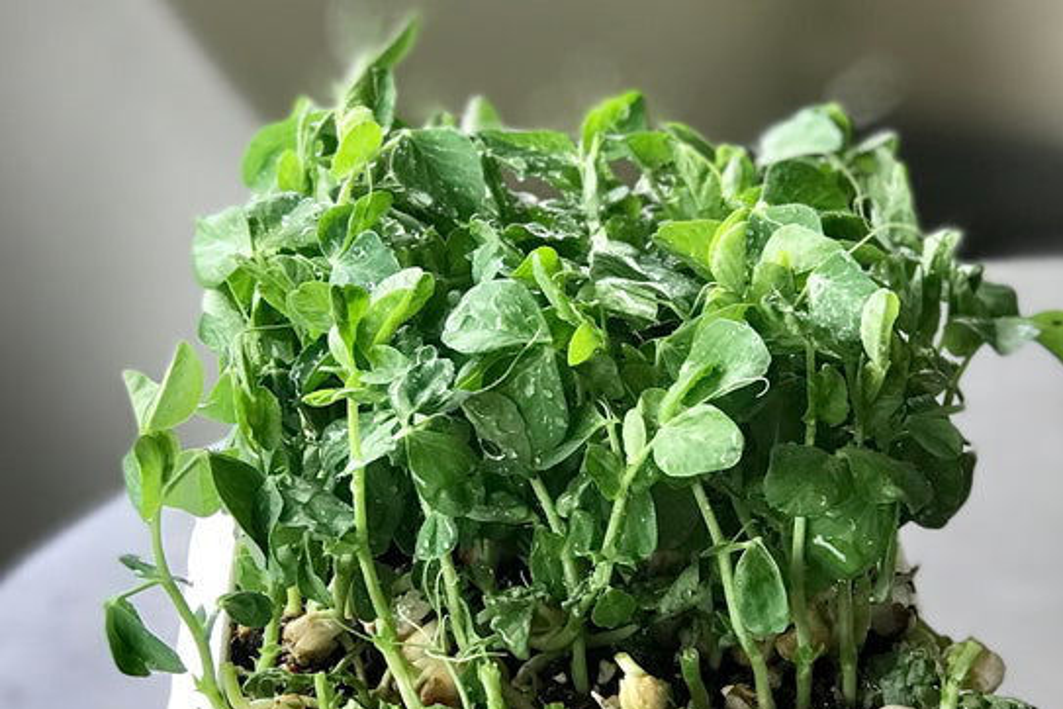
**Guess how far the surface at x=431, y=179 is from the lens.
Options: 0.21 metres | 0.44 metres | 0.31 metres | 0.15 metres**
0.44 metres

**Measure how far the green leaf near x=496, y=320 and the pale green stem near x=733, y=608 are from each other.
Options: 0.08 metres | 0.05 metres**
0.05 metres

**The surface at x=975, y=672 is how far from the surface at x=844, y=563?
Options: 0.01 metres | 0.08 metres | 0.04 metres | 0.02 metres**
0.04 metres

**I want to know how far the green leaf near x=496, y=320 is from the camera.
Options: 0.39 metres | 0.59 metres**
0.39 metres

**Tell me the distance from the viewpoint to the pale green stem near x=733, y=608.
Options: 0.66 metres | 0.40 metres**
0.40 metres

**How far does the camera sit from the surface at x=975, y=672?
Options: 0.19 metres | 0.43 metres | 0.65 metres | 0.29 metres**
0.43 metres

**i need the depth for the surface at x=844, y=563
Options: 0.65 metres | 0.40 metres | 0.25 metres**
0.40 metres

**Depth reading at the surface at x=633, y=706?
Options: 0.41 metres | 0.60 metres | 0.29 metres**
0.41 metres

